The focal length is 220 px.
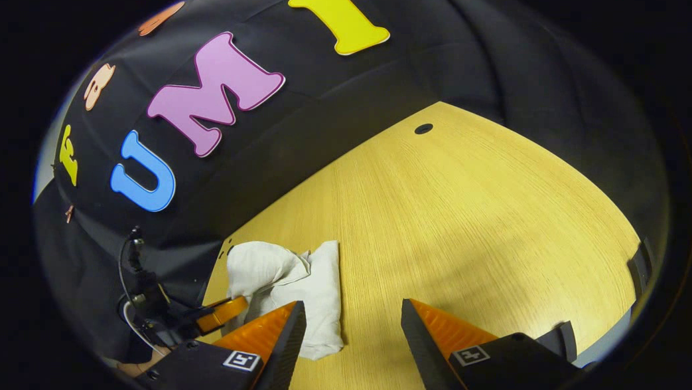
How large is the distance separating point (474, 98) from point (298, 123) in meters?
0.569

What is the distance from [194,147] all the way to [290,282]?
554 mm

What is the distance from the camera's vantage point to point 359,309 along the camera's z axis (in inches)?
10.80

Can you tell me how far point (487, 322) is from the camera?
0.494 ft

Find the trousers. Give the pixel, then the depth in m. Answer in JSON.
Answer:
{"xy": [295, 288], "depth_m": 0.355}

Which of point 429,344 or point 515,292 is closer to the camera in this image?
point 429,344

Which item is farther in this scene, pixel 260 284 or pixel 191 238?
pixel 191 238

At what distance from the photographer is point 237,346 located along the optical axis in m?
0.071

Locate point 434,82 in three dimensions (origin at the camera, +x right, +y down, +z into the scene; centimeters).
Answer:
(28.9, -43.1, 57.5)

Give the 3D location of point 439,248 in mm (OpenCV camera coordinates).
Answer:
(135, 86, 277)

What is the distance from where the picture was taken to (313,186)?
0.684 meters

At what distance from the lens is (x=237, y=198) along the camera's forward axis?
704 millimetres

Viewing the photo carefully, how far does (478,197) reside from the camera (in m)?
0.288

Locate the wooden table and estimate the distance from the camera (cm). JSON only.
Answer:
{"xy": [466, 220], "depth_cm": 27.7}

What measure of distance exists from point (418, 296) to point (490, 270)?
10.2cm

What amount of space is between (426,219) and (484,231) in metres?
0.106

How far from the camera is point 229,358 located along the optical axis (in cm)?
5.4

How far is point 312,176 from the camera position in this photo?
0.737 meters

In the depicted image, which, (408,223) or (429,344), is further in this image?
(408,223)
